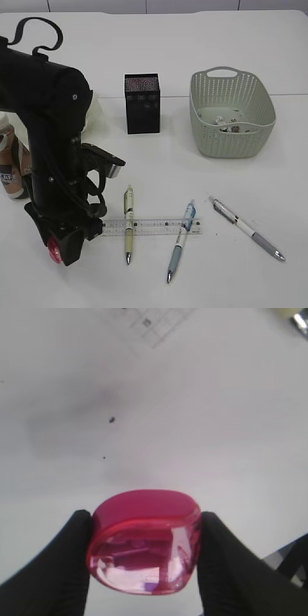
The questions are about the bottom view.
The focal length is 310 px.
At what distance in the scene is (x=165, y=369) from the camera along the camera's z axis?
4.90 inches

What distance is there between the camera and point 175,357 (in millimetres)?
122

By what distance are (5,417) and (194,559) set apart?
9.2 centimetres

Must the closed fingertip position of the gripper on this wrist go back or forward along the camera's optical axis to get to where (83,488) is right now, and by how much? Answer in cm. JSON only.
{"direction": "forward", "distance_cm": 3.5}

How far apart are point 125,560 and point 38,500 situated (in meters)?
0.072

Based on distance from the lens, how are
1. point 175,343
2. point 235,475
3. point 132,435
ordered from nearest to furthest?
1. point 175,343
2. point 132,435
3. point 235,475

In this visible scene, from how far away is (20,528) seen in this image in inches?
6.61

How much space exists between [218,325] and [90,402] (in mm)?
57

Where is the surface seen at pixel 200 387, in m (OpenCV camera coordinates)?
(0.019, -0.031, 0.131)

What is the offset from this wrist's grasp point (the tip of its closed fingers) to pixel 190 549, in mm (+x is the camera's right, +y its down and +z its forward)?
(16, 1, -15)

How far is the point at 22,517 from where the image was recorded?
16.3 cm

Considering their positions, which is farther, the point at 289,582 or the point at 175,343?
the point at 175,343

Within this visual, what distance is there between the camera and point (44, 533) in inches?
6.79

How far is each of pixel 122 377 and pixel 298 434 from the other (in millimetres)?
89

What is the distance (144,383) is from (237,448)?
5.8cm

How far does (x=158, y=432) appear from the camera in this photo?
0.143 meters

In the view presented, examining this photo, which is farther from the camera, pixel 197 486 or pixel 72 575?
pixel 197 486

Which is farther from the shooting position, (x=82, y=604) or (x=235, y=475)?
(x=235, y=475)

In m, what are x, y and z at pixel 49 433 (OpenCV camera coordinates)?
(-0.045, -0.012, 0.135)

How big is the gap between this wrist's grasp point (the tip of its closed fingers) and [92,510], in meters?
0.054

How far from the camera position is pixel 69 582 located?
78mm

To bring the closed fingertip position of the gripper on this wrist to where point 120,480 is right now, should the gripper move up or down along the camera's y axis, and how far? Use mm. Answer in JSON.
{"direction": "up", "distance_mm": 19}

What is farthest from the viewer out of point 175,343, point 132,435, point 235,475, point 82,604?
point 235,475

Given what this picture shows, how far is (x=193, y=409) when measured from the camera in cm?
13.7

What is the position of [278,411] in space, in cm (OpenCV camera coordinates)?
(5.5, -2.3, 14.5)

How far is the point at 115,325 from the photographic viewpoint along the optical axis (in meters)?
0.111

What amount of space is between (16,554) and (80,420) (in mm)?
97
